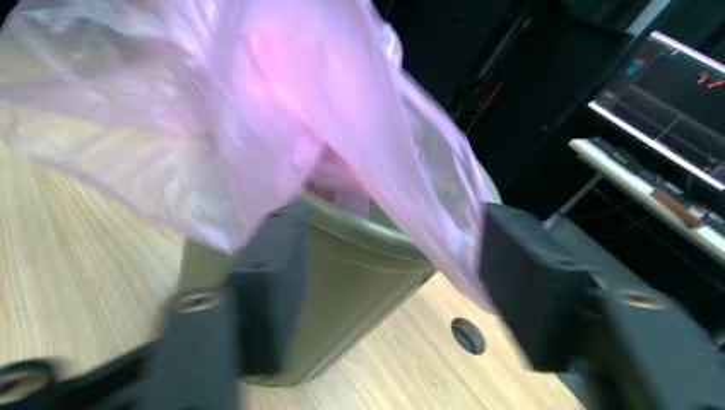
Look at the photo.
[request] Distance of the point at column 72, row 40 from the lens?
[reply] 11.8 centimeters.
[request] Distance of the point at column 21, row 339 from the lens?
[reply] 24.0 centimeters.
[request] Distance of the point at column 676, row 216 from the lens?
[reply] 119.1 centimeters.
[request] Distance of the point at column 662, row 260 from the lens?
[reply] 167.1 centimeters.
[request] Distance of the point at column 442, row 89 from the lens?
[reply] 156.1 centimeters.
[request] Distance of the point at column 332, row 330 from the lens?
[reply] 23.6 centimeters.
